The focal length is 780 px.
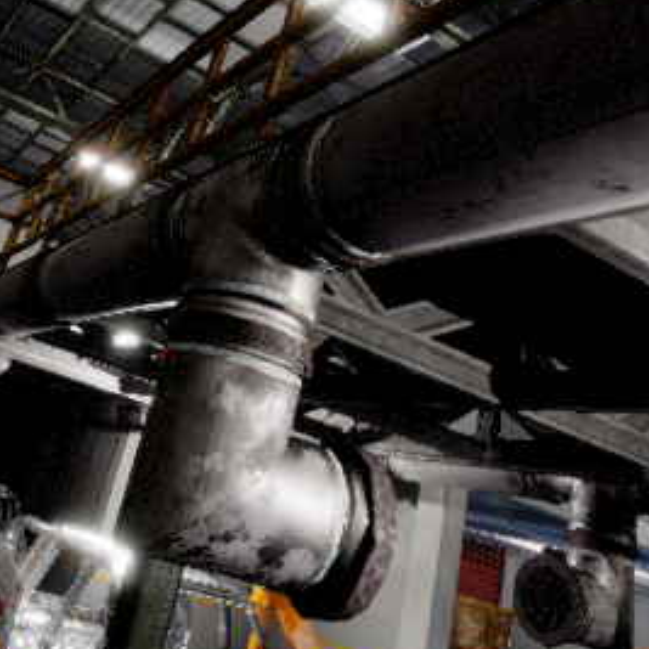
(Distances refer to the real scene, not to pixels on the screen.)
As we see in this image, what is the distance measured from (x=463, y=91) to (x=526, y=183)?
0.27m

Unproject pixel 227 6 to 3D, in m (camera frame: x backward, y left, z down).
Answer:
(-10.90, 1.45, -4.78)

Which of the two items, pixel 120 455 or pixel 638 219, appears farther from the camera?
pixel 120 455

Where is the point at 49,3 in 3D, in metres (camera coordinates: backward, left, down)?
(-11.66, 4.55, -5.29)

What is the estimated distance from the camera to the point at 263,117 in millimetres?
4124

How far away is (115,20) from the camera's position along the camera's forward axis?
38.7ft

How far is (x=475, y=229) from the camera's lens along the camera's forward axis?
210cm

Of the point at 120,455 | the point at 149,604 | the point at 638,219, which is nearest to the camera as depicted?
the point at 638,219

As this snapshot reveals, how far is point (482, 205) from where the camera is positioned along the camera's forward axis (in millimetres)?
1967

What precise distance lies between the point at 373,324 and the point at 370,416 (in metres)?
2.63

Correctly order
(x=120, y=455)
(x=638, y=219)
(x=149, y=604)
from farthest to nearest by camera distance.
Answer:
(x=120, y=455), (x=149, y=604), (x=638, y=219)

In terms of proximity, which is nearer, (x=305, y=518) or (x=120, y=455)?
(x=305, y=518)

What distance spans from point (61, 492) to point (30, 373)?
7.97ft

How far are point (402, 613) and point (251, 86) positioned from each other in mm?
8447

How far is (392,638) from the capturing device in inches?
500

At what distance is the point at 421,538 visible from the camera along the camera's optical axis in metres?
12.5

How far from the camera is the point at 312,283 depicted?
2.81 meters

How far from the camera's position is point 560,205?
1854 mm

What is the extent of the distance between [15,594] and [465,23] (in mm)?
8653

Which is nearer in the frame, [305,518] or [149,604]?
[305,518]

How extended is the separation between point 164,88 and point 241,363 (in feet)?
13.2

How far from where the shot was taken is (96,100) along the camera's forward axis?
48.0 feet

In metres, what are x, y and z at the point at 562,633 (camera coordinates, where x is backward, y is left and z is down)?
(-6.40, -1.63, 2.08)
